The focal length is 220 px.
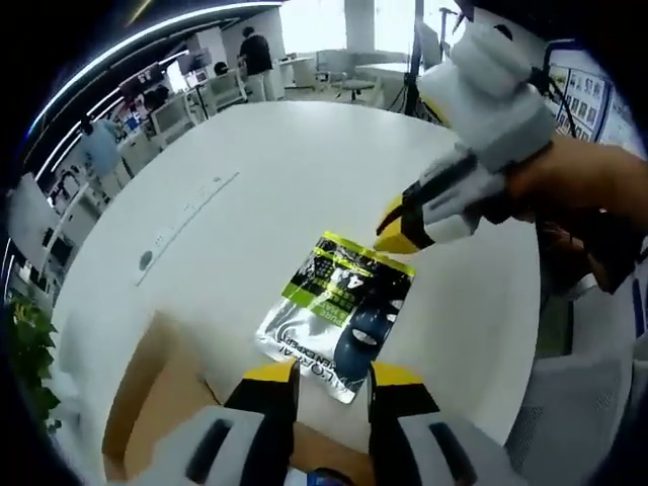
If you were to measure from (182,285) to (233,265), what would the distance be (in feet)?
0.286

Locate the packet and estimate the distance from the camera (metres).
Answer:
[338,315], 0.211 metres

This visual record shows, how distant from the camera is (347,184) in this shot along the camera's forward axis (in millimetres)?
317

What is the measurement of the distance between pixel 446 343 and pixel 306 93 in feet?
13.437

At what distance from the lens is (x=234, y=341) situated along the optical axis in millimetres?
203

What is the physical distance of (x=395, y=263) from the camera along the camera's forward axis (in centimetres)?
23.8

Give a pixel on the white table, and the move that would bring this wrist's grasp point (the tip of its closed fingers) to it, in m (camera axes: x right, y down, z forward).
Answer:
[253, 192], offset (-0.132, -0.169, 0.200)

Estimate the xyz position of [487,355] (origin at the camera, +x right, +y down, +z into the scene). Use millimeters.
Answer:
(171, 102, 176)

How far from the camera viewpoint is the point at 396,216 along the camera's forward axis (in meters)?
0.185

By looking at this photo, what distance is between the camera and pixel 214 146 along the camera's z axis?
46.4 centimetres

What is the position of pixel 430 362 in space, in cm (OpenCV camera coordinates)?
(9.7, 10.0, 18.2)

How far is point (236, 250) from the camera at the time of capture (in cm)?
26.5

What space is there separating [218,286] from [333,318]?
0.150 m

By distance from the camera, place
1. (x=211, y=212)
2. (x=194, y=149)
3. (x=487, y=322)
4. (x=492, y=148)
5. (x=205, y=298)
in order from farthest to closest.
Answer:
1. (x=194, y=149)
2. (x=211, y=212)
3. (x=205, y=298)
4. (x=487, y=322)
5. (x=492, y=148)

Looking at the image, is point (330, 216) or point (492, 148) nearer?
point (492, 148)

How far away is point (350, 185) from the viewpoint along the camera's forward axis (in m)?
0.315

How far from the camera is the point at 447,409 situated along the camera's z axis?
15.4 cm

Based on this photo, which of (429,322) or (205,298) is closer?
(429,322)

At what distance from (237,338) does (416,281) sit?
0.208m
